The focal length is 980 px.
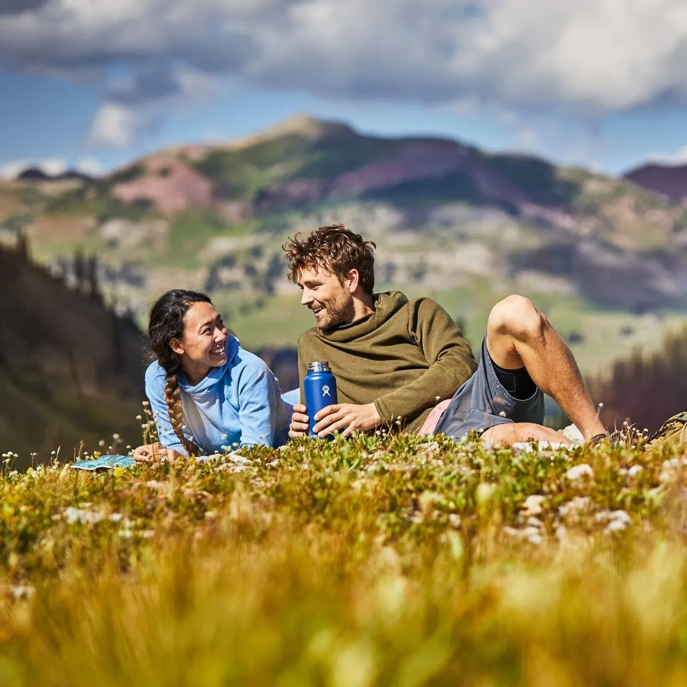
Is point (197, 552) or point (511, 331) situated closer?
point (197, 552)

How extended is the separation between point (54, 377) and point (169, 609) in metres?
65.4

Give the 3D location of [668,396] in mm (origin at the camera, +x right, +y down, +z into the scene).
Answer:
(25425, 4144, 76375)

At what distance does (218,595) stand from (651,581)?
1371mm

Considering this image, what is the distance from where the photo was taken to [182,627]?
285 cm

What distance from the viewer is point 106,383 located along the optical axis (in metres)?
70.1

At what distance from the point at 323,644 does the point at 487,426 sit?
5.17 meters

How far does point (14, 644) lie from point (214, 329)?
17.1ft

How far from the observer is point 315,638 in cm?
268

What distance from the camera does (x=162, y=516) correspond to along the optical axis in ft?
16.4

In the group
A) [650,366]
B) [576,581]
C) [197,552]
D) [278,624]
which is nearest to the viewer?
[278,624]

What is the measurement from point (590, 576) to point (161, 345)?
18.4ft

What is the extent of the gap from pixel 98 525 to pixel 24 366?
62895mm

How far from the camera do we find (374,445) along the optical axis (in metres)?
7.03

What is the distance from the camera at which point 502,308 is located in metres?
7.11

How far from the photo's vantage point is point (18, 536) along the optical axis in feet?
15.7

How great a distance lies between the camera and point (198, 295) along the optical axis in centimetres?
843

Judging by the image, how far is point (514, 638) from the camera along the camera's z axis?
288 centimetres

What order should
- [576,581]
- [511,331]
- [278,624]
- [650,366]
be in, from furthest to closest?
[650,366] > [511,331] > [576,581] > [278,624]

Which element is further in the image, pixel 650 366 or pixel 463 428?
pixel 650 366

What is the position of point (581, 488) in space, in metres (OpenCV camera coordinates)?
(1.23, 0.75, 5.05)

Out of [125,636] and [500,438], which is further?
[500,438]

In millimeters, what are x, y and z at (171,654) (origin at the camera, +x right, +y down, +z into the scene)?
(-473, 855, 2686)
